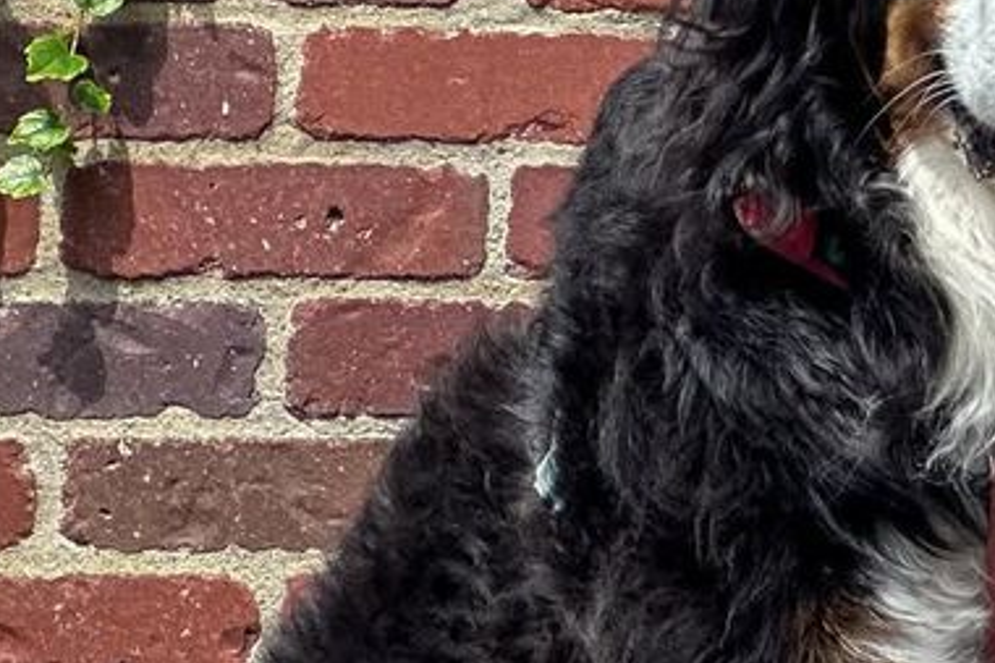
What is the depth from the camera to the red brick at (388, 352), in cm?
382.2
